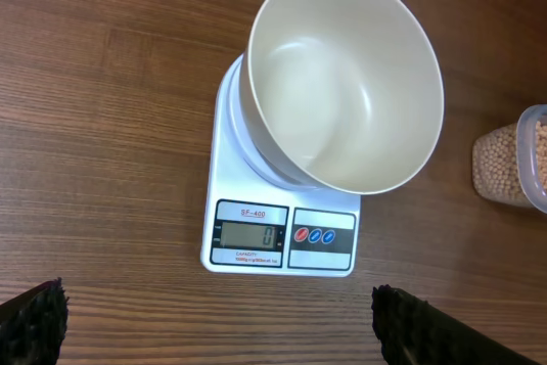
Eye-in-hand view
What 3D move, in the hand's own frame, puts the fingertips on the white bowl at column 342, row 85? Round it.
4 in to the right, 1 in up and 9 in forward.
In the left-right direction, how far is the scale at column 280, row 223 from the fingers? Round it.
From here, 2 in to the right.
The small red button — left of the gripper or not?
No.
Please say if the grey display at column 245, row 235 is on the left or right of the tool.
Right for the grey display at column 245, row 235.
What is the depth value of the scale? Round it.
The depth is 12 in.
